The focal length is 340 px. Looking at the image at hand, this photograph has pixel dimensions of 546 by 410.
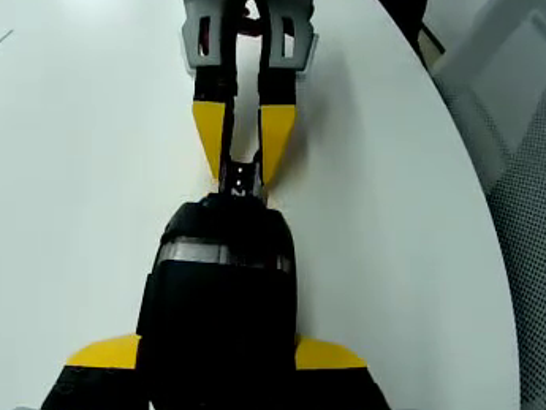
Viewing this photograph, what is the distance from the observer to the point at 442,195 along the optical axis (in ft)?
0.78

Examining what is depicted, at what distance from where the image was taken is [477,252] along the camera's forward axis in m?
0.21

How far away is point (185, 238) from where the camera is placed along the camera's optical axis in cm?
9.2

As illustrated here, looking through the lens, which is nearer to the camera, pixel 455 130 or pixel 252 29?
pixel 252 29

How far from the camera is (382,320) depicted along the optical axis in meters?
0.17

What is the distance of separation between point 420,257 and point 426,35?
109.54 inches

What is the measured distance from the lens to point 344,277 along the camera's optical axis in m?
0.19

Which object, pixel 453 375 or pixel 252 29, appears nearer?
pixel 453 375

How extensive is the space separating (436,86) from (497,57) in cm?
9.1

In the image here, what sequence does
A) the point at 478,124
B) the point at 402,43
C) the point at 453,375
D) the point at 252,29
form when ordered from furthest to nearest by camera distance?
the point at 402,43 > the point at 478,124 > the point at 252,29 > the point at 453,375

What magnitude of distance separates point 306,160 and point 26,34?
42.1cm

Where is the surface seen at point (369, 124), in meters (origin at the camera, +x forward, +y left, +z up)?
(0.273, -0.084, 0.068)

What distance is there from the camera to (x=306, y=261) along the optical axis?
0.19 m

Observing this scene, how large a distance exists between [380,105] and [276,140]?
0.490ft

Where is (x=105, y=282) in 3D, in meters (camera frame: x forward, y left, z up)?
(0.164, 0.091, -0.044)

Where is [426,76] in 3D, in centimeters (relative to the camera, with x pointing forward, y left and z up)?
(34.5, -18.6, 14.6)

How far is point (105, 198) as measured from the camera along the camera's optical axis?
7.66 inches

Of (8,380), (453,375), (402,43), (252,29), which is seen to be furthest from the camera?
(402,43)

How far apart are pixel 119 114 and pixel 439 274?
0.26 metres

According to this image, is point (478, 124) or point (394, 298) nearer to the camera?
point (394, 298)

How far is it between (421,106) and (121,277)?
30.4cm

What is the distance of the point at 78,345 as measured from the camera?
14.1cm

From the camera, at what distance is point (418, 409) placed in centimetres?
14.6
